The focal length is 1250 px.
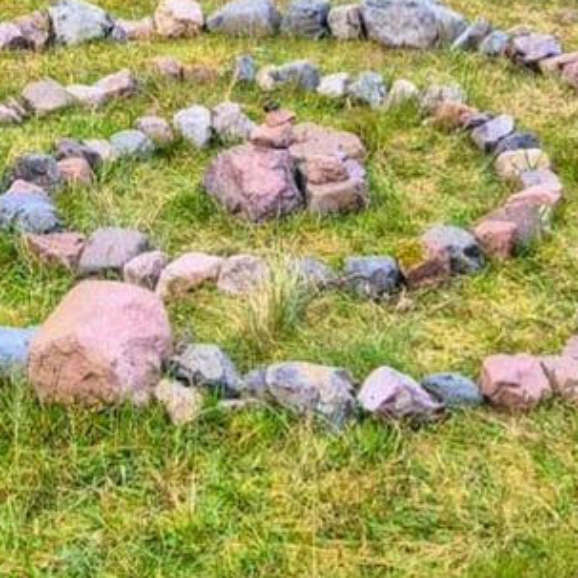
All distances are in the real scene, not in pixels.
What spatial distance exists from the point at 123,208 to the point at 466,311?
6.72 ft

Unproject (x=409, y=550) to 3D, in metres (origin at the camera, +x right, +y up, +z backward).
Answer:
(0.43, -0.93, -4.50)

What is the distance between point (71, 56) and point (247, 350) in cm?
423

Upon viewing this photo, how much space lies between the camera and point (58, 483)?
476 cm

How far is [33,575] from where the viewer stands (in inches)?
170

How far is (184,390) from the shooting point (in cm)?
508

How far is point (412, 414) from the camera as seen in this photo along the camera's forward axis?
16.7 feet

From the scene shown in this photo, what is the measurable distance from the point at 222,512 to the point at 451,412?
1103 millimetres

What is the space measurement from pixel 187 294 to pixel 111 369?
3.68ft

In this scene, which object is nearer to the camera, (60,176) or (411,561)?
(411,561)

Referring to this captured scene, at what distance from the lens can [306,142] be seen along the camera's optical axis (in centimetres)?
737

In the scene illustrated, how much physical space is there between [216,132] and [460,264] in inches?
81.2

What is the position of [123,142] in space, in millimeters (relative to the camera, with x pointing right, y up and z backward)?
(-986, 873, -7388)

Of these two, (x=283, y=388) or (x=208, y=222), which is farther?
(x=208, y=222)

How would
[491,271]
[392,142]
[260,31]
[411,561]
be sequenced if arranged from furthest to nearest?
[260,31] > [392,142] > [491,271] > [411,561]

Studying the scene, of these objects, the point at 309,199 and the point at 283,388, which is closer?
the point at 283,388

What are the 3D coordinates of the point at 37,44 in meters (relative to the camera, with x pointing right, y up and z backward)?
(-1.86, 1.80, -9.14)

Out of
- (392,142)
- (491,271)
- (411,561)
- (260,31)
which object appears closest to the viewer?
(411,561)

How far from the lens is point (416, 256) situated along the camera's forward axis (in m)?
6.14

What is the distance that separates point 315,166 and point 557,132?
182cm

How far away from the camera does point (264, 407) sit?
5098 millimetres

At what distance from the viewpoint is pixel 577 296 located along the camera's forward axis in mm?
6117

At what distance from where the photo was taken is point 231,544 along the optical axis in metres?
4.48
